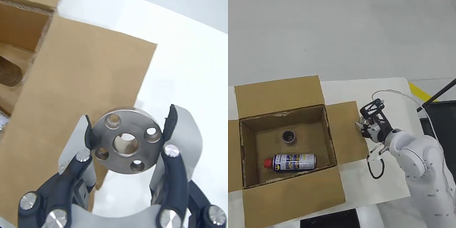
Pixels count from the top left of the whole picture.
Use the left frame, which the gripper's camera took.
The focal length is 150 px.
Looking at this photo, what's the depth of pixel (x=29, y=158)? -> ~16.1 cm
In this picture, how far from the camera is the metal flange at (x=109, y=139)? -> ~10.9 cm
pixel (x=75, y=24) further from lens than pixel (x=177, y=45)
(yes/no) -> No
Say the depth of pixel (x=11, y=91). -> ~33.6 cm
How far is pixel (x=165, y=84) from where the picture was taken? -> ~31.4 cm
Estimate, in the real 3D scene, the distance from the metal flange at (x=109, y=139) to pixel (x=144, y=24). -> ~31.6 cm
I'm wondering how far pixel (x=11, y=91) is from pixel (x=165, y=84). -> ~33.6 cm
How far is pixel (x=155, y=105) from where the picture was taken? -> ~31.2 cm
